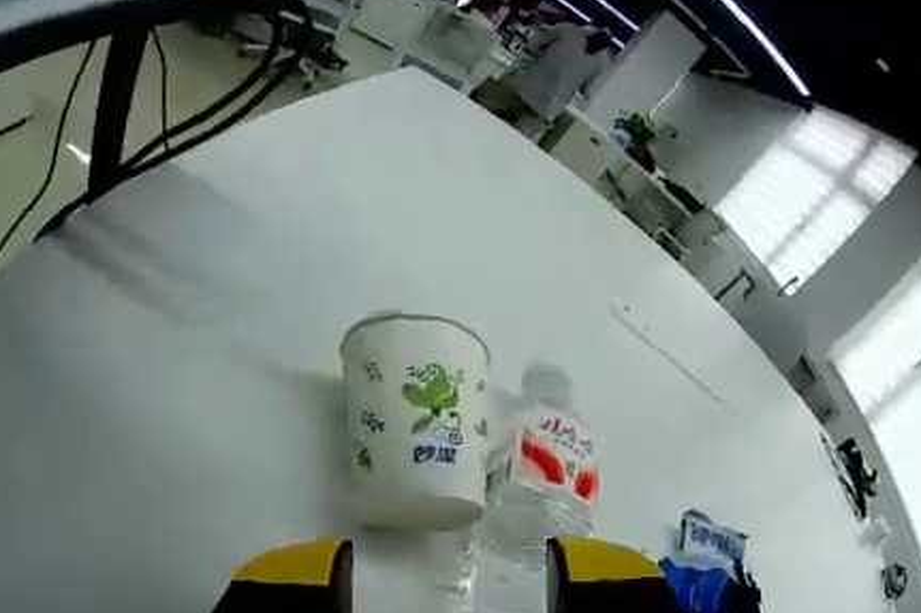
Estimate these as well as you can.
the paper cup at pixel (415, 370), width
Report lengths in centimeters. 5.7 centimeters.
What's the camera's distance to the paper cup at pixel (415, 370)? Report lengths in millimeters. 180 millimeters.
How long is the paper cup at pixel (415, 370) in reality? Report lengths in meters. 0.090 meters.
